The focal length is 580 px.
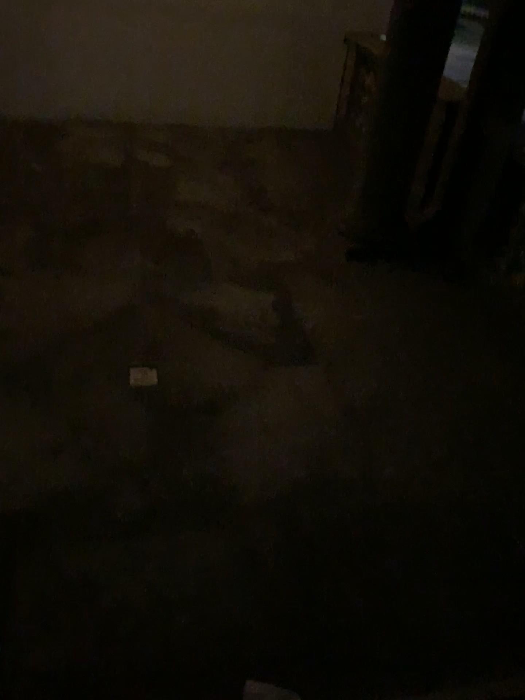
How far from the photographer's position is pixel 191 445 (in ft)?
8.73

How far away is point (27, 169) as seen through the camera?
4.93 meters

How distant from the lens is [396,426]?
290 centimetres

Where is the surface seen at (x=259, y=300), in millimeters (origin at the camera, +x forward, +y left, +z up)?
(3703, 11, 267)

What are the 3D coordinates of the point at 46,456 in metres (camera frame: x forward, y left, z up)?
(2.52, 0.94, -0.50)

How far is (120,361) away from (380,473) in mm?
1457

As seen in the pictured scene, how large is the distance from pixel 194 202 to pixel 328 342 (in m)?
2.03

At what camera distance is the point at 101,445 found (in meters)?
2.60

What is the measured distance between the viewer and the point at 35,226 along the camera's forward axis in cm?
419

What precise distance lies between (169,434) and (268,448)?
1.52 feet

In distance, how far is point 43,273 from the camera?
12.2 ft

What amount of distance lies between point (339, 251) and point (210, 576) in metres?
2.81

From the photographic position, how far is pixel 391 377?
3.20m

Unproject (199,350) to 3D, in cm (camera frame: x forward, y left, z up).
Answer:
(323, 35, -4)

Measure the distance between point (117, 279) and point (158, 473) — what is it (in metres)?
1.64

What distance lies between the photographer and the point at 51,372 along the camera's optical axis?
2953mm

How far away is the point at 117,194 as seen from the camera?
15.5 feet
